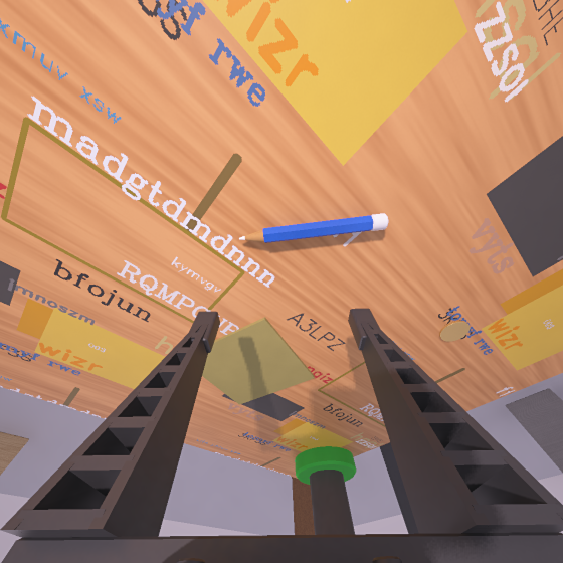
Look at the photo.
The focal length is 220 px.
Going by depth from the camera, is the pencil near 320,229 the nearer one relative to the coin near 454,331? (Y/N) Y.
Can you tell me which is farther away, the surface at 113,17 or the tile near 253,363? Checking the surface at 113,17 against the tile near 253,363, the farther from the camera turns out to be the tile near 253,363.
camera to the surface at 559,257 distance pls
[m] The z-distance from the camera to the surface at 559,257 is 0.157 meters.
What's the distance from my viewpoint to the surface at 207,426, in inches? The estimated depth of the surface at 207,426 from the camera is 11.0 inches.
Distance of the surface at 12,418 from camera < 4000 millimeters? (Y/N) Y.
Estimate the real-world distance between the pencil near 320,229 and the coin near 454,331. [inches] In the real scene, the pencil near 320,229 and the coin near 454,331 are separated by 6.3 inches, point to point.
